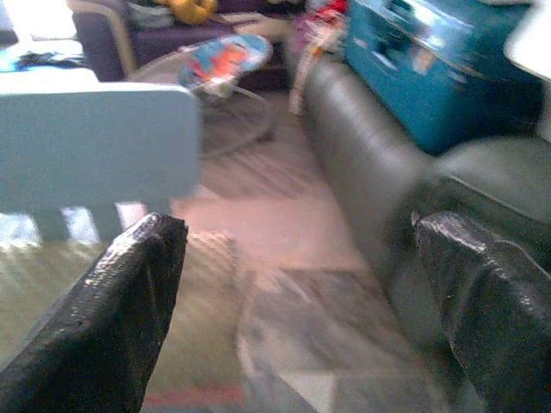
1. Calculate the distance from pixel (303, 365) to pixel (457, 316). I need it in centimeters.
about 88.4 centimeters
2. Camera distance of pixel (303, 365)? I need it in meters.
about 0.878 meters
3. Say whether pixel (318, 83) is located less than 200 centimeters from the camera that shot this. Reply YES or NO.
YES
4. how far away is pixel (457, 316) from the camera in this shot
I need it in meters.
about 0.082 meters
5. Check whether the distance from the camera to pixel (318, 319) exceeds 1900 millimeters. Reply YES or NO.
NO
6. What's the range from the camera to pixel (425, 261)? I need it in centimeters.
about 9.7 centimeters
